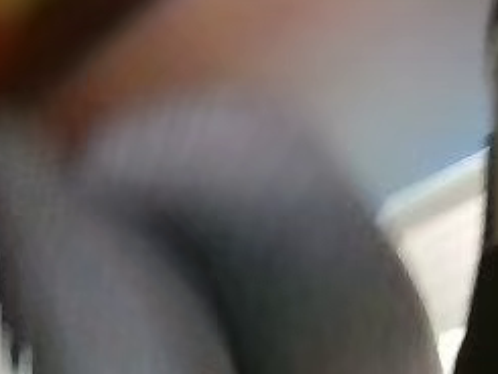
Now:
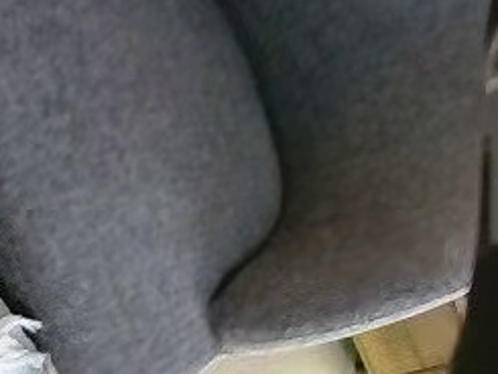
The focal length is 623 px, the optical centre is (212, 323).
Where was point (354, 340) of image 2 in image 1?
out of view
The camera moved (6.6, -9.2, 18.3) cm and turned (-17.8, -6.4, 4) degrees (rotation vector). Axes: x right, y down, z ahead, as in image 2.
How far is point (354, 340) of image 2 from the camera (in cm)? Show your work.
In image 1: out of view, so can't triangulate
Estimated depth: about 194.3 cm
